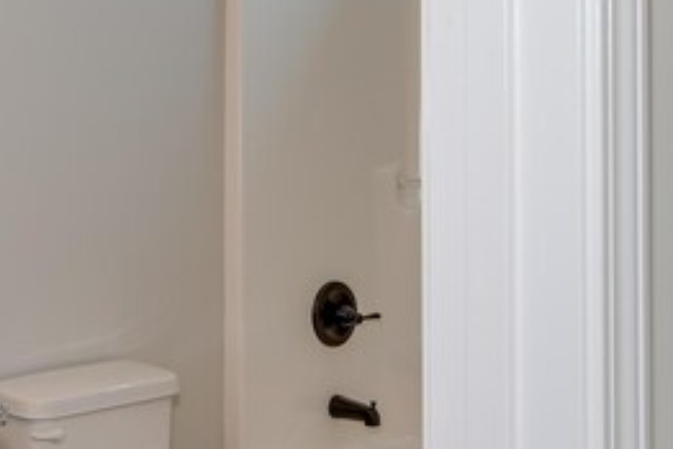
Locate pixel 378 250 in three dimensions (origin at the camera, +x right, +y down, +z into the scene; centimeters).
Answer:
(12, 7, 331)

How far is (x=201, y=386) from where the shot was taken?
280 cm

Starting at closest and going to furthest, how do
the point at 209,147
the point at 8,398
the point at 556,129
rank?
1. the point at 556,129
2. the point at 8,398
3. the point at 209,147

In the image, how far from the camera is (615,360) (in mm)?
846

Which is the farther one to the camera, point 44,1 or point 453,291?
point 44,1

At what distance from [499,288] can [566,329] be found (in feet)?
0.17

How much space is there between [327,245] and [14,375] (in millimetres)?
1041

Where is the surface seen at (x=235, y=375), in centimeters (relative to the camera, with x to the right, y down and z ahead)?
(-26, 38, 285)

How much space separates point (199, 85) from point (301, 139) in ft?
1.22

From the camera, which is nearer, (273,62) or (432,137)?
(432,137)

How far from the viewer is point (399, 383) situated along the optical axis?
3.30m

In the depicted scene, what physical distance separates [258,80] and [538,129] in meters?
2.07

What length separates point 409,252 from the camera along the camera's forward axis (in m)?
3.29

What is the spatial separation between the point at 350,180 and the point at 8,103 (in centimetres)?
116

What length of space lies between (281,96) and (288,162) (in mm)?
177

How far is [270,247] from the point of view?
2928 millimetres

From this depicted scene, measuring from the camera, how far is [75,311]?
2.47 meters

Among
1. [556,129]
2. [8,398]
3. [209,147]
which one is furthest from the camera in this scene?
[209,147]

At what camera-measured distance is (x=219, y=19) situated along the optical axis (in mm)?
2793

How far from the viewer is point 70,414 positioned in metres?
2.22

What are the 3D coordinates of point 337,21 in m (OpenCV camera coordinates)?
(0.00, -0.56, 3.10)

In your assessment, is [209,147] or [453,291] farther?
[209,147]

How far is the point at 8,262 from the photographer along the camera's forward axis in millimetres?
2306
